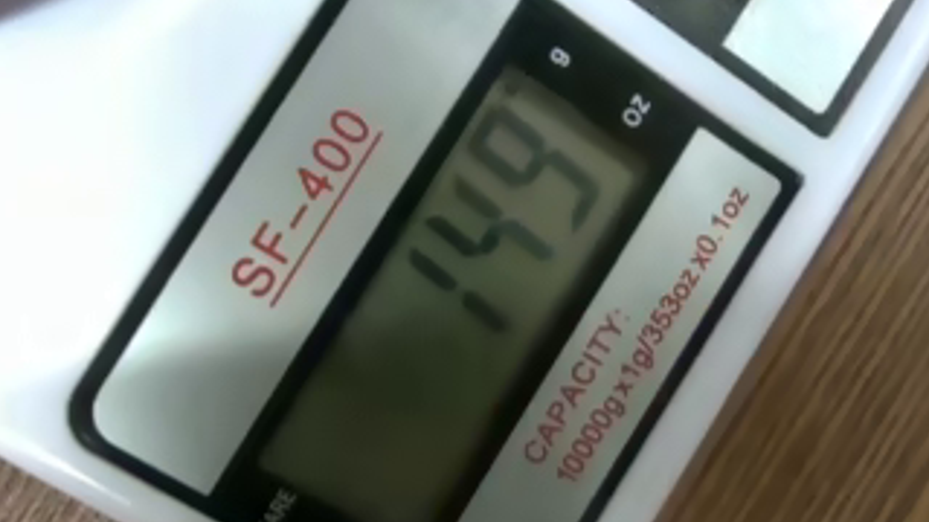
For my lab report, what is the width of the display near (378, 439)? 1.9 centimetres
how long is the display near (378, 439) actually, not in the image 5.1 centimetres
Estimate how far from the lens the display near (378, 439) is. 10.4 centimetres
